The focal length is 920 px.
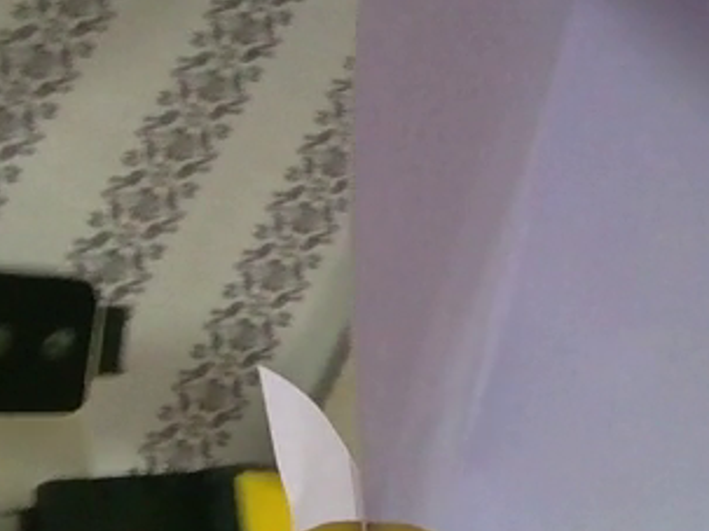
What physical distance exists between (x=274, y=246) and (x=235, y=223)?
4.3 cm

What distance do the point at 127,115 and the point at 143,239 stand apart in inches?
4.20

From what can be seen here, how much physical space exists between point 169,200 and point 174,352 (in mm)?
132

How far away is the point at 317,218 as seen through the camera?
852mm

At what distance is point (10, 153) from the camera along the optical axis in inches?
29.25

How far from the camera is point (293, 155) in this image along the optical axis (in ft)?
2.752

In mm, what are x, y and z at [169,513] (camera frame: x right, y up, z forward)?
(-56, -74, 279)

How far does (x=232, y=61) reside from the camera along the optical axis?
2.662 ft

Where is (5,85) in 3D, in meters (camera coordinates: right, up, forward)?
(-0.283, 0.146, 0.739)

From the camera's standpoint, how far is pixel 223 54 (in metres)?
0.807

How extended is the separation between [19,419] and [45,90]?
541mm

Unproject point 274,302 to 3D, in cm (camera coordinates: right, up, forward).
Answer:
(-7.2, -3.3, 84.2)

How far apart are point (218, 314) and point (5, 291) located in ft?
1.837

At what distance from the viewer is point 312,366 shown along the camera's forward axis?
0.858m

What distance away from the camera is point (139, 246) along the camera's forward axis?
0.790 meters

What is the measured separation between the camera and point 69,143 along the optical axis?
761 millimetres

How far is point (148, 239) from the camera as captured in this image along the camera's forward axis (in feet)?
2.601

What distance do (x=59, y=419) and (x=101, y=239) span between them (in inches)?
20.49
